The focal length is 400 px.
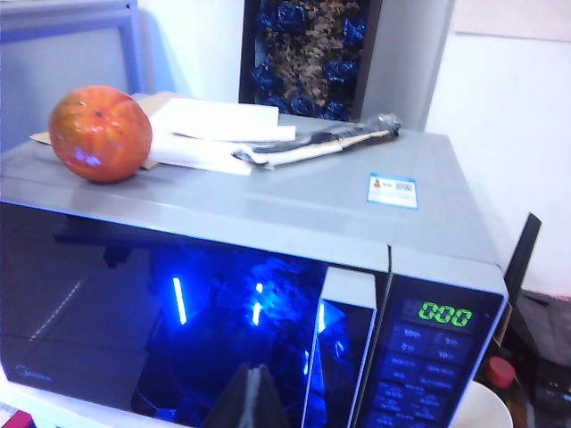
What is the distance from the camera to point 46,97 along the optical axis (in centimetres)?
66.1

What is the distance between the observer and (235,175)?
38.4cm

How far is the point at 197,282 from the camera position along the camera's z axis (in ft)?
1.025

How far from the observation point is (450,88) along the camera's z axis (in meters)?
0.588

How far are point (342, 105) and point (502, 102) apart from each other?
241 millimetres

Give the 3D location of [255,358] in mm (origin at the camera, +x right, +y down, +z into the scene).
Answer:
(-29, 118, 330)

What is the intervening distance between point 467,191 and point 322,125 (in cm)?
21.0

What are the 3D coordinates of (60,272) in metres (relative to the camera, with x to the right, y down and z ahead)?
(-0.189, 0.049, 0.334)

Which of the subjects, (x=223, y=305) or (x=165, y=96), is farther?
(x=165, y=96)

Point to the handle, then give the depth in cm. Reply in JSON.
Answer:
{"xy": [343, 356], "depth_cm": 28.1}

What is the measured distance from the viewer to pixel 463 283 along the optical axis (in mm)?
274

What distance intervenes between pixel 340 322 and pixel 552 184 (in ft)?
1.663

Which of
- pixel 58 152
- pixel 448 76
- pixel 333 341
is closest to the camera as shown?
pixel 333 341

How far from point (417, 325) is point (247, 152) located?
23.1cm

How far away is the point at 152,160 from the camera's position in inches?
15.33

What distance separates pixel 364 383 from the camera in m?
0.338

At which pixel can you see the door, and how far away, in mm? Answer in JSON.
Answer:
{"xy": [179, 294], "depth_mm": 321}

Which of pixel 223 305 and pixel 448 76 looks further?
pixel 448 76

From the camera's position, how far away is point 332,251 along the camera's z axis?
29.2cm
